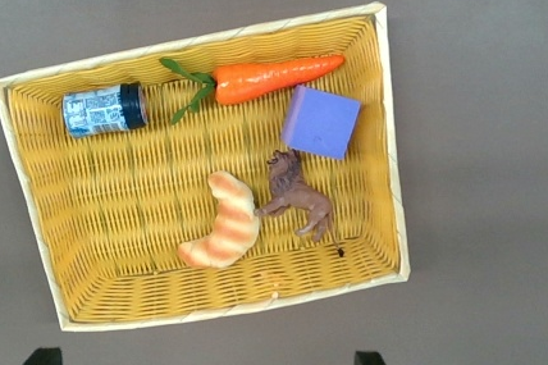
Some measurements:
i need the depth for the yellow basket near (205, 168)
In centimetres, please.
56.6 centimetres
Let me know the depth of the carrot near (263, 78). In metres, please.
0.514 metres
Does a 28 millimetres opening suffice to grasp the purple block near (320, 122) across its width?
No
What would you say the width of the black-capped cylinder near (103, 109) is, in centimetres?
4.4 centimetres
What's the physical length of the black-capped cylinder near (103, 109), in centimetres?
8.0 centimetres
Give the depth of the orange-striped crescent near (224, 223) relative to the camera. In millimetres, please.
548 millimetres
